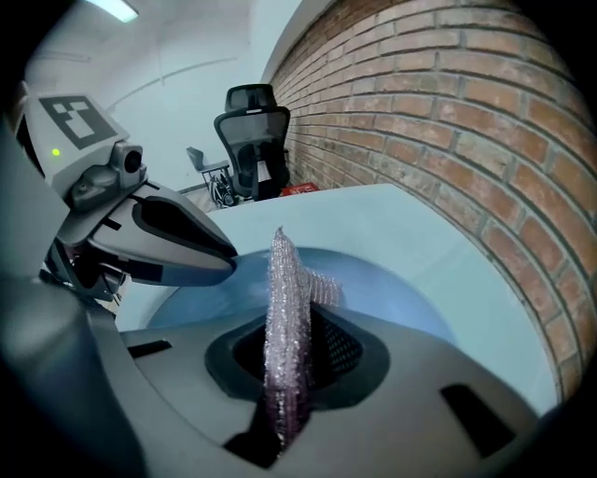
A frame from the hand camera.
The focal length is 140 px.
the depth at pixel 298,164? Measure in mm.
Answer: It's about 1051 mm away.
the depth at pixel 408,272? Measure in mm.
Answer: It's about 146 mm away.
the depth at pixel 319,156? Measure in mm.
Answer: It's about 699 mm away.
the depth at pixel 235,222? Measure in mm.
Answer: It's about 221 mm away.
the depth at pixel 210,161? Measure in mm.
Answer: It's about 2032 mm away.
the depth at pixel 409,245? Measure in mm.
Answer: It's about 179 mm away.
